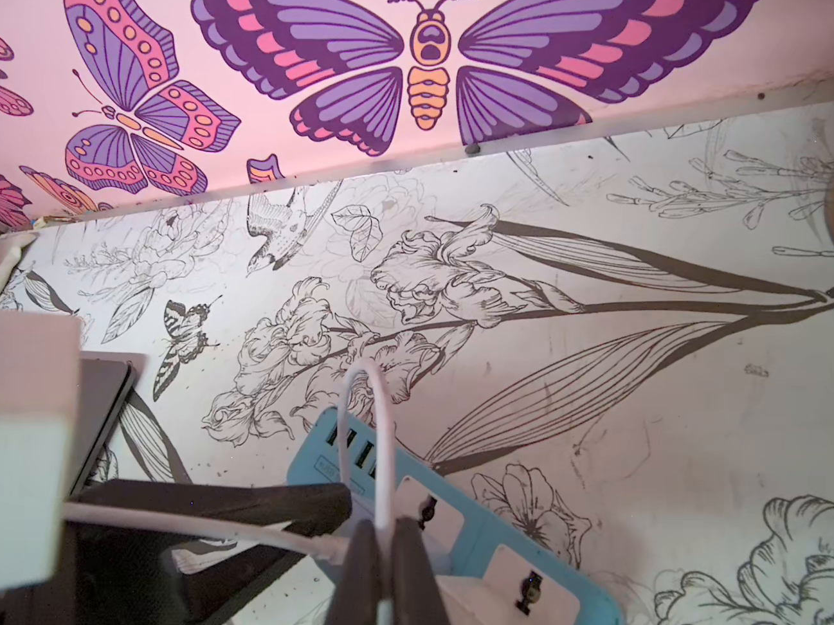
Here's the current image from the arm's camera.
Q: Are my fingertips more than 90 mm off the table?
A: Yes.
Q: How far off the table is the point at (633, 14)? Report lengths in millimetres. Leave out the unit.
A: 51
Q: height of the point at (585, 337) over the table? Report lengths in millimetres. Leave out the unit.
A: 0
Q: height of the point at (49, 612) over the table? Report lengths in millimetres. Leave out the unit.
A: 157
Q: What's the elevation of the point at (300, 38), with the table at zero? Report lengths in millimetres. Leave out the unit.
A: 100
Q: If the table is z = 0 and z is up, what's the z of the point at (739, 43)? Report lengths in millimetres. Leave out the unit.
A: 18
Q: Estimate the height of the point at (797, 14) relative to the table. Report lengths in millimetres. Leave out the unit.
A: 27
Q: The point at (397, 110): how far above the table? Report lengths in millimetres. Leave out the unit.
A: 25
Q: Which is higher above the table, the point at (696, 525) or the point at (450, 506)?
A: point at (450, 506)
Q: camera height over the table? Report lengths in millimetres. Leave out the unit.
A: 235
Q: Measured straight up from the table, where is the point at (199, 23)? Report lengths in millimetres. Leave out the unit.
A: 133
